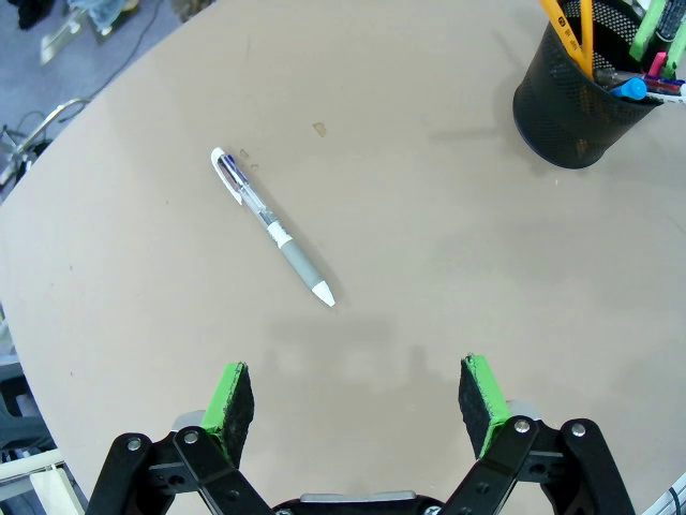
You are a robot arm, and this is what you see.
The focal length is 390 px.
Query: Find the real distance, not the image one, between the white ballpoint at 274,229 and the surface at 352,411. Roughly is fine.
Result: 129 mm.
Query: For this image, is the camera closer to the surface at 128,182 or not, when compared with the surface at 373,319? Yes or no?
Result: No.
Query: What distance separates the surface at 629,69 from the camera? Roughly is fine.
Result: 174 mm.
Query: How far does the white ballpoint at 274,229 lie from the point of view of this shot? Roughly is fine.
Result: 251 mm.
